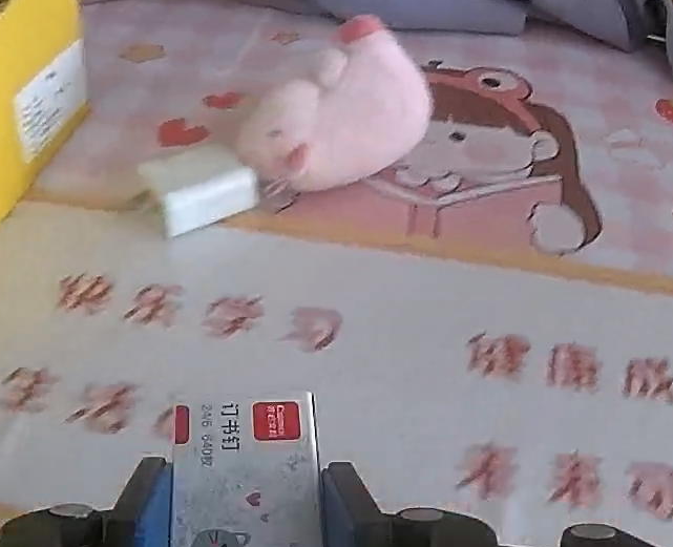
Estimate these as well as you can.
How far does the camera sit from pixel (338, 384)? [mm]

roughly 331 mm

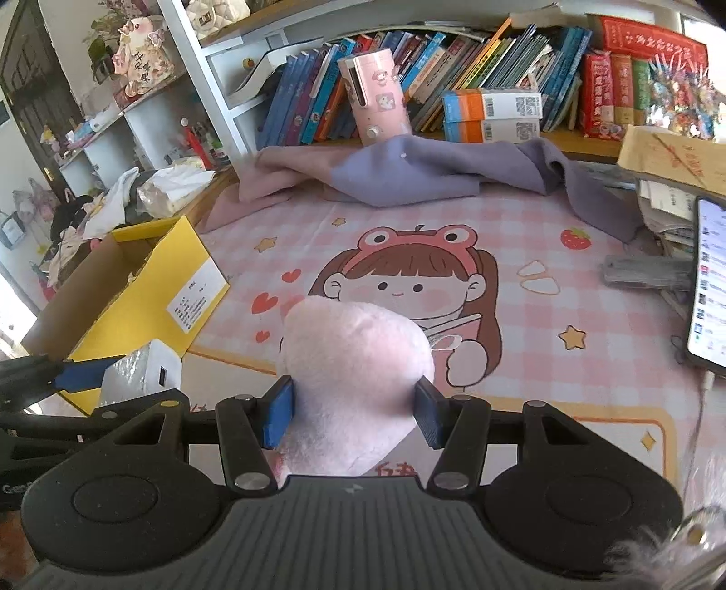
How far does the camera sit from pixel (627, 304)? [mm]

roughly 236 mm

